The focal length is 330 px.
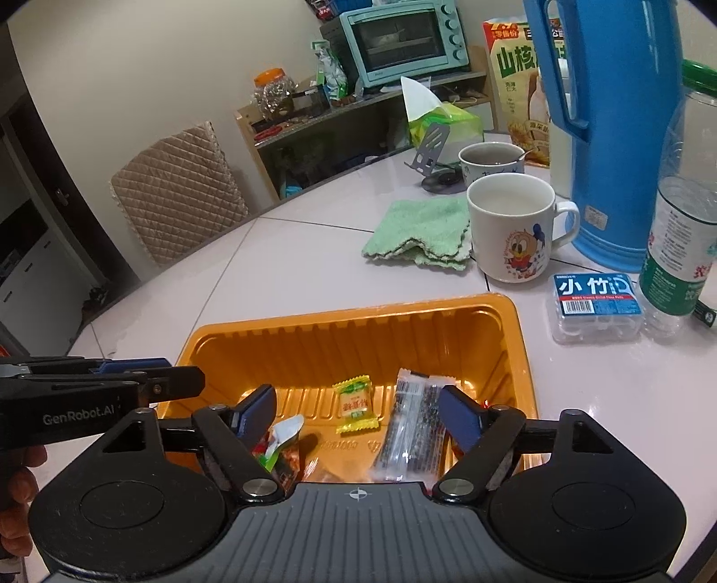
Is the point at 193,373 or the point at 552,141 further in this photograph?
the point at 552,141

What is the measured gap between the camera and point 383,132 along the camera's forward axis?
128.9 cm

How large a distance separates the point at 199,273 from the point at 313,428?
37.3cm

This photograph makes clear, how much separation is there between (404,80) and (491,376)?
1.773 ft

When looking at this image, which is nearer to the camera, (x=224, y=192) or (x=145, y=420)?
(x=145, y=420)

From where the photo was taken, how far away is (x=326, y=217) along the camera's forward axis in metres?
0.503

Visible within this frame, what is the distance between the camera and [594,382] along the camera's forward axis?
209 mm

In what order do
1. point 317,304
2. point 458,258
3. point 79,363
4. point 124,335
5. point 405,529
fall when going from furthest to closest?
point 124,335 > point 317,304 > point 458,258 > point 79,363 > point 405,529

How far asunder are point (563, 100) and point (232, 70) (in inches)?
49.55

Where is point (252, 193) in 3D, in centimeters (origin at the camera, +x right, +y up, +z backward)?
(-44.9, 49.5, -132.2)

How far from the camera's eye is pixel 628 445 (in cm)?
16.6

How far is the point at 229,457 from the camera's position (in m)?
0.067

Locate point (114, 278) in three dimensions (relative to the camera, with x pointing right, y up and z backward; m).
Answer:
(-2.318, 0.295, -2.577)

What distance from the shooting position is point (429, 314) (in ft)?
0.733

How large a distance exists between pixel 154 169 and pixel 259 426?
117.0 centimetres

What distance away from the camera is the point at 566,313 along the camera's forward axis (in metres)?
0.226

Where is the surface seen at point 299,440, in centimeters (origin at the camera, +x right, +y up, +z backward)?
(-4.7, -10.5, -25.2)

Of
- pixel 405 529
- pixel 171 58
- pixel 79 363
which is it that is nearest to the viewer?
pixel 405 529

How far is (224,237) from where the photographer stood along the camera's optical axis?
575 mm

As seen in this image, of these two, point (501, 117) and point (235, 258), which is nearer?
point (235, 258)

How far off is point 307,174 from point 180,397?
126.3cm

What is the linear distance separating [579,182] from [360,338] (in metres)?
0.266

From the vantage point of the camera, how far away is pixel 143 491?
47mm
